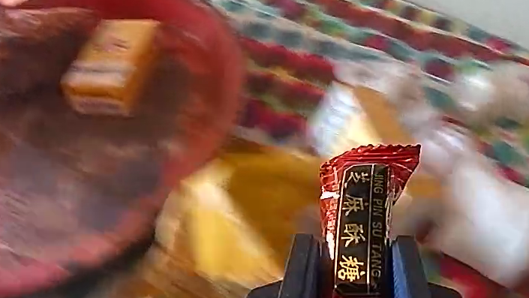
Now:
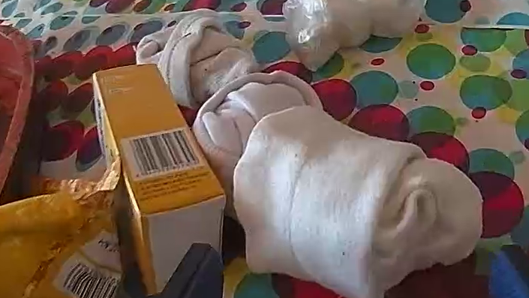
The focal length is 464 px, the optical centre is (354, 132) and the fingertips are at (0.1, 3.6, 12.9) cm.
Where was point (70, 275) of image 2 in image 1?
[307, 222]
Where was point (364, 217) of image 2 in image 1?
[528, 230]
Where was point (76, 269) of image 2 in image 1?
[312, 219]
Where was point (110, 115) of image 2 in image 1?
[373, 121]
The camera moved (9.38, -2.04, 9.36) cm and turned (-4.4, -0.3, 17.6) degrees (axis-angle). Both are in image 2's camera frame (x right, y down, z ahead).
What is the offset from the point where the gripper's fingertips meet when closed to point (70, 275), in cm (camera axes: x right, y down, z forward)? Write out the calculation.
Match in image 1: (307, 222)
Lens distortion: too large to triangulate
Depth ≈ 14.0 cm
Right of the camera ≈ -10.4 cm
Down from the camera ≈ 5.2 cm
From the fingertips = (right, down, depth) - fingertips = (-10.4, 5.2, 14.0) - (0.1, 3.6, 12.9) = (-10.5, 1.6, 1.1) cm
If I closed now, would that point be between the fingertips? no
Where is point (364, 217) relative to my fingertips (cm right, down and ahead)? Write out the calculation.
Match in image 1: (528, 230)
Lens distortion: too large to triangulate
Depth ≈ 12.5 cm
Right of the camera = (x - centre x) · depth / focal length = (364 - 354) · 12.5 / 464 = 0.3 cm
Down from the camera = (y - centre y) · depth / focal length = (217 - 132) · 12.5 / 464 = 2.3 cm
From the fingertips = (right, down, depth) - fingertips = (0.3, 2.3, 12.5) - (0.1, 3.6, 12.9) = (0.2, -1.3, -0.4) cm
If I closed now, would that point be between the fingertips? maybe
